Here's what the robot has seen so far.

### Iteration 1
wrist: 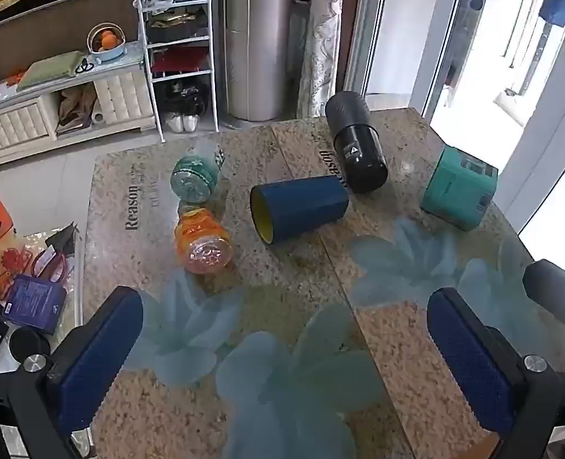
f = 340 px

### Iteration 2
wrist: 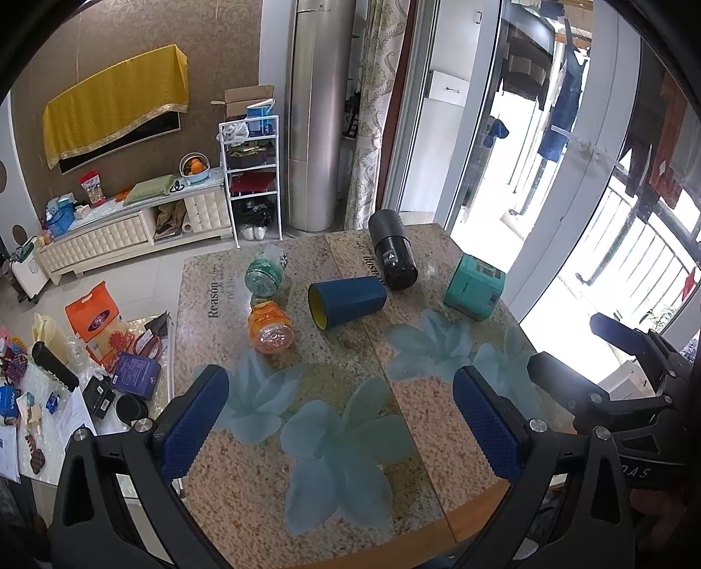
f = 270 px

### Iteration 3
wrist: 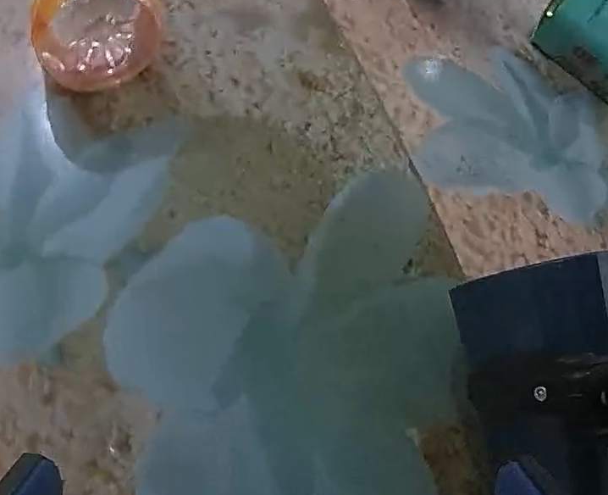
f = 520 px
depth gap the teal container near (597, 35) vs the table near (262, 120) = 4.3 cm
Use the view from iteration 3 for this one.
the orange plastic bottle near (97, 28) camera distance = 22.2 cm
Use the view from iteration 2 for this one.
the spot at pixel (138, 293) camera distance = 133.7 cm
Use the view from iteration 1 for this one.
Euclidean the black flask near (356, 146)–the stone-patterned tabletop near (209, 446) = 43.3 cm
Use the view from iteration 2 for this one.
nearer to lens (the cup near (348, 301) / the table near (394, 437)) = the table
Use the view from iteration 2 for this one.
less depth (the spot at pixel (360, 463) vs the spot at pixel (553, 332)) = the spot at pixel (360, 463)
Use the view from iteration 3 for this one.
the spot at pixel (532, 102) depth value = 33.7 cm
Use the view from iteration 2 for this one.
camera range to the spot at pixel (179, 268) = 150.8 cm
